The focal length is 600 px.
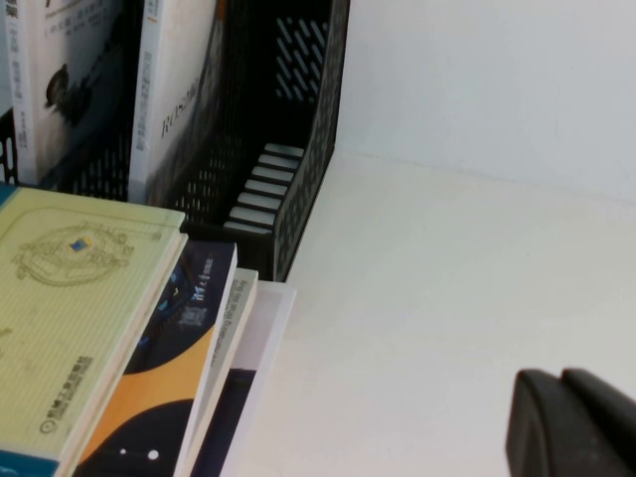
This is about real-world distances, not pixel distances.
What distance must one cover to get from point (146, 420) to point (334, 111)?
1.271 ft

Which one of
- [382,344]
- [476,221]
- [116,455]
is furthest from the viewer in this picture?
[476,221]

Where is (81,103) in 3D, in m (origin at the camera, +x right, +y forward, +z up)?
(-0.195, 0.506, 0.123)

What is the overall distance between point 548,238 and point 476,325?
147mm

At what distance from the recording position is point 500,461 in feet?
1.344

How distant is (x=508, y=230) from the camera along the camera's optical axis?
1.925ft

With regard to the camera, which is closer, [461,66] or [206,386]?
[206,386]

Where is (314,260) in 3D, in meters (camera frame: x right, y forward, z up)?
(-0.001, 0.534, -0.008)

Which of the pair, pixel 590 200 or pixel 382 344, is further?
pixel 590 200

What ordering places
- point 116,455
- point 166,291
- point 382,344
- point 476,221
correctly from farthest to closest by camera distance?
1. point 476,221
2. point 382,344
3. point 166,291
4. point 116,455

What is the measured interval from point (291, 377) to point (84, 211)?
0.185 meters

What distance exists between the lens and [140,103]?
42.0 cm

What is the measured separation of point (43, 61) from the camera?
43.6 cm

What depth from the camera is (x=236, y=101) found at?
59.8cm

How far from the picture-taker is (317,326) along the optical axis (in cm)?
48.1

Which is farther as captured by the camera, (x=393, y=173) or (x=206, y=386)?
(x=393, y=173)

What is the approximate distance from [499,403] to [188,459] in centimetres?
24.0

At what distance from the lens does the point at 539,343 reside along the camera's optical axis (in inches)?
19.18

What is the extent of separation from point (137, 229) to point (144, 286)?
0.049m

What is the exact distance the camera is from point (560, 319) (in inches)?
19.99

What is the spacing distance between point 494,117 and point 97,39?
0.376 m

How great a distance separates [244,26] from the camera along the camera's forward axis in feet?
1.914

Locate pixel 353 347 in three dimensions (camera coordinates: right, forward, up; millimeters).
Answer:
(29, 469, -75)
